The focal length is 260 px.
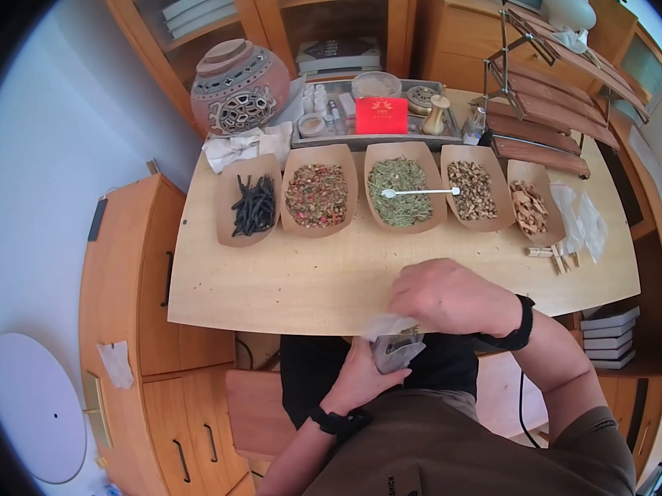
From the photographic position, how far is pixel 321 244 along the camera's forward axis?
403 mm

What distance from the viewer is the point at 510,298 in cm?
22.7

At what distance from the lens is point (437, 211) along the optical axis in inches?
14.41

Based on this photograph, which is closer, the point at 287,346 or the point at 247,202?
the point at 247,202

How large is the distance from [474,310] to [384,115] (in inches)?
14.12

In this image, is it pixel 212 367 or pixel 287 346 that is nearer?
pixel 287 346

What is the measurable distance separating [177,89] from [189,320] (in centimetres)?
71.4

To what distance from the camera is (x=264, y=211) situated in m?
0.419

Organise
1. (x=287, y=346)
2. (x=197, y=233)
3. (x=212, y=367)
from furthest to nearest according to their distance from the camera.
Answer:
(x=212, y=367)
(x=287, y=346)
(x=197, y=233)

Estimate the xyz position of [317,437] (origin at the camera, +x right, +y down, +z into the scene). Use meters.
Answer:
(-0.027, 0.282, 0.303)

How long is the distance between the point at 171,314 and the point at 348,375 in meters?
0.335

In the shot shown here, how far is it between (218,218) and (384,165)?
0.298m

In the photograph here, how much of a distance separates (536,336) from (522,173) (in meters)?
0.329

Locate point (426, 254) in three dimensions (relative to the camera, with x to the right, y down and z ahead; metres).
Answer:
(0.148, 0.009, 0.378)

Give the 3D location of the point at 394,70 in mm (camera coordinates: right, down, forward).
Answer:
(178, -541, 618)

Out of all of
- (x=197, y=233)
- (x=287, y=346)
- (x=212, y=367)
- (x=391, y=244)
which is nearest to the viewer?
(x=391, y=244)

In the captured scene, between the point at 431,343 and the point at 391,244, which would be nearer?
the point at 391,244

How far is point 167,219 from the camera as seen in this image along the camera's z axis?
670 mm

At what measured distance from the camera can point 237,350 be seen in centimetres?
105.1

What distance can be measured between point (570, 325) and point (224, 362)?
4.709ft

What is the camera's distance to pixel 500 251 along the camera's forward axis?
0.357 metres

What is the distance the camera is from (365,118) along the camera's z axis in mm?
412

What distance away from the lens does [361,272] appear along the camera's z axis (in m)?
0.378
